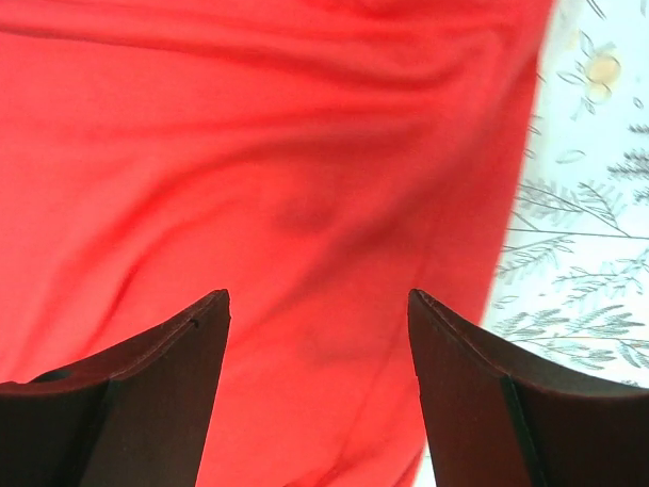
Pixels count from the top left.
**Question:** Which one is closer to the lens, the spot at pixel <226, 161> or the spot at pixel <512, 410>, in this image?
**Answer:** the spot at pixel <512, 410>

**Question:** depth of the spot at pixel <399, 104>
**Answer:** 8.1 in

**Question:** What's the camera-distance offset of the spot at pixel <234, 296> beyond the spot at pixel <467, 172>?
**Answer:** 1.7 in

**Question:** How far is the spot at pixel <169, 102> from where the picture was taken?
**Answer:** 9.1 in

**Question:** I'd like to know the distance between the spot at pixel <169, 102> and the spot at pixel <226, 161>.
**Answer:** 1.8 in

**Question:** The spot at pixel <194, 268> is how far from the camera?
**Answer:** 9.9 in

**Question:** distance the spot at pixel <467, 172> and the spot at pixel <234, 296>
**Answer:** 5.8 in

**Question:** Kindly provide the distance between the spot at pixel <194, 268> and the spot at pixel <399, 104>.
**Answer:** 5.9 in

